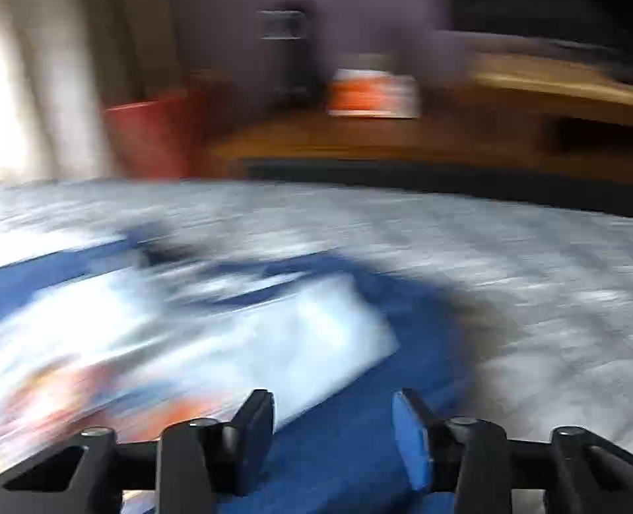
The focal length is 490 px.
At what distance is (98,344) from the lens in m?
0.237

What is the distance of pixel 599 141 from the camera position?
71.1 cm

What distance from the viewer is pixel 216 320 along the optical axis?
24.3 centimetres

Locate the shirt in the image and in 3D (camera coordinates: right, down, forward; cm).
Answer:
(140,340), at (-8.9, 4.1, 23.5)

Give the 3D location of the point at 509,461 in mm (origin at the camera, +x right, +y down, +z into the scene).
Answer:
(33, 35, 74)

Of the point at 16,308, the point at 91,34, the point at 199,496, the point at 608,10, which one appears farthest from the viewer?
the point at 91,34

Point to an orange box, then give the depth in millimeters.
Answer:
(371, 92), 901 millimeters

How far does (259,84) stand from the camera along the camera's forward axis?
1.167 metres

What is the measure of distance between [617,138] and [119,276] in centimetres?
79.8

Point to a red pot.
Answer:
[146,134]

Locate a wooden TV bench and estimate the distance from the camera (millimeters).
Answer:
(569, 134), 739 millimeters

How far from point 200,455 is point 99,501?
0.020 metres

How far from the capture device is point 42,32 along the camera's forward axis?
968 millimetres

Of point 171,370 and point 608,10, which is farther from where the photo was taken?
point 608,10

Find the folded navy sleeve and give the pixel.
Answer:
(358, 432)

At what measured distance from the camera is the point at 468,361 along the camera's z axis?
0.685 feet

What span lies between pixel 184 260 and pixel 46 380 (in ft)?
0.358

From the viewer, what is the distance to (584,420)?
174 mm

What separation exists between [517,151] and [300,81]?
53.0 cm

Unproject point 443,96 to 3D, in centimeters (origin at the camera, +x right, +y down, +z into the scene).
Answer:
(25.0, -32.3, 92.1)

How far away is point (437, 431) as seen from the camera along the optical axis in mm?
91
